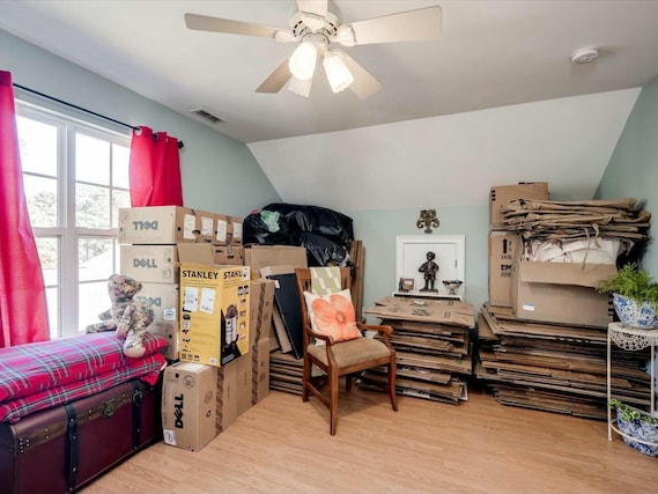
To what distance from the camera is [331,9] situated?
5.39 ft

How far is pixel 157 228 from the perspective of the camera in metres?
2.26

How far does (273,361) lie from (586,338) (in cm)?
241

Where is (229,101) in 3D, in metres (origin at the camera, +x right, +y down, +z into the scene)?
(-0.82, -1.21, 2.76)

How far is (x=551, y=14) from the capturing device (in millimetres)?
1698

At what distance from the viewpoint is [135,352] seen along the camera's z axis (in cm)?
189

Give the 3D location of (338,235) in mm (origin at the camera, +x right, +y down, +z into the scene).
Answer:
(110, -134, 3841)

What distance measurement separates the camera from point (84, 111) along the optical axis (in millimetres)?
2279

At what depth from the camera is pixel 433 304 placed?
3.23 meters

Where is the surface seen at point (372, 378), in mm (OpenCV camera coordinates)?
(380, 1135, 2847)

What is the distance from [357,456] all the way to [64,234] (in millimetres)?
2362

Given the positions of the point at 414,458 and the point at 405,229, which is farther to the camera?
the point at 405,229

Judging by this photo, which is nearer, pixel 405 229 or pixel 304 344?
pixel 304 344

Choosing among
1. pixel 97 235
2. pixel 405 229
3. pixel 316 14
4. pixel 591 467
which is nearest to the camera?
pixel 316 14

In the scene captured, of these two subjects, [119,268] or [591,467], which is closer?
[591,467]

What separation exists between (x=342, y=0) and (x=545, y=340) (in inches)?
105

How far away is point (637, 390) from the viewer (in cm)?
226

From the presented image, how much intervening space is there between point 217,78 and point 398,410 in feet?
9.16

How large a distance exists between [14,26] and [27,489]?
238 cm

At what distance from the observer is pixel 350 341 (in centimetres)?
256

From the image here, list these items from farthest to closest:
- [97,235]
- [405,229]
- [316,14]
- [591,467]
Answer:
[405,229], [97,235], [591,467], [316,14]

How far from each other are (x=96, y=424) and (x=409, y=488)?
65.1 inches

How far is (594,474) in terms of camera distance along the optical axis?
1.79 meters
